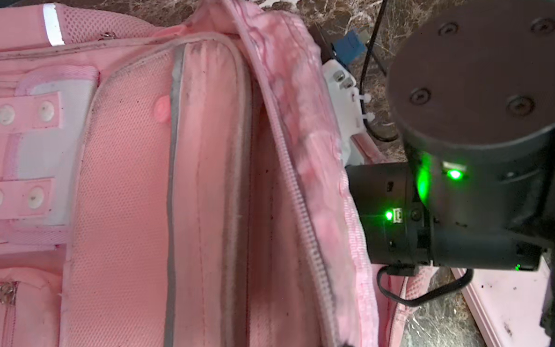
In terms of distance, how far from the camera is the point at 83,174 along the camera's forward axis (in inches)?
8.52

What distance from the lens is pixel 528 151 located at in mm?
74

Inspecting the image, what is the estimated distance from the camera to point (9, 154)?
262 millimetres

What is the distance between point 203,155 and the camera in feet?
0.526

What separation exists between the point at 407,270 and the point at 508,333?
0.686 feet

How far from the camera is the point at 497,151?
3.01 inches

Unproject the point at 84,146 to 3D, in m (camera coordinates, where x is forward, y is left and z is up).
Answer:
(0.223, 0.116, 0.015)

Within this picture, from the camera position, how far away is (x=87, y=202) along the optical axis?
0.210 meters

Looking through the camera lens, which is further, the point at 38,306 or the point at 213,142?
the point at 38,306

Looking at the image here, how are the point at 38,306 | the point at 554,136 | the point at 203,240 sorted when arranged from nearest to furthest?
the point at 554,136
the point at 203,240
the point at 38,306

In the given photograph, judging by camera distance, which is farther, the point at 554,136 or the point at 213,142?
the point at 213,142

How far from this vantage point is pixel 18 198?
9.88 inches

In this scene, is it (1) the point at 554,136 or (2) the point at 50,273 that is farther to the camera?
(2) the point at 50,273

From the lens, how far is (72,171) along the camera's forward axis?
9.65 inches

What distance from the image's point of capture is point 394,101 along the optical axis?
3.90 inches

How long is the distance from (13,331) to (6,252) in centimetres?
5.3

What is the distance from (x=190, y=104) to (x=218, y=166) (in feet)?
0.108

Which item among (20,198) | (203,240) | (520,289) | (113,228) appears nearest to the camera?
(203,240)

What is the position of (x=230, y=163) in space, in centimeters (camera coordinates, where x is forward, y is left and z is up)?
(15.5, 2.0, 0.4)

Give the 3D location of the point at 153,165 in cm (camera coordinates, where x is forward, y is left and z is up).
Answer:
(19.0, 6.6, 0.4)

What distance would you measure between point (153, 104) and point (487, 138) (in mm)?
179

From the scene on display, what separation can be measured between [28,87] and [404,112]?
29.3 cm

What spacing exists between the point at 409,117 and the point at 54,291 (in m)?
0.243
